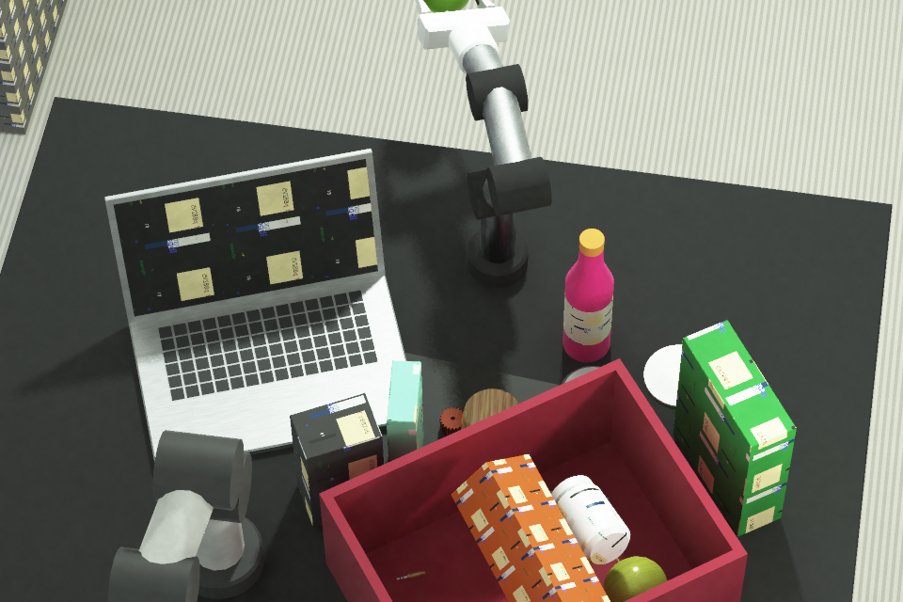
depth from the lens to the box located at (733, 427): 3.3 m.
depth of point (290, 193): 3.6 m.
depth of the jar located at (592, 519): 3.3 m.
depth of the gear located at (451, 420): 3.5 m.
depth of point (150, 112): 3.8 m.
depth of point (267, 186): 3.5 m.
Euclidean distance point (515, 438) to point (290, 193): 0.4 m.
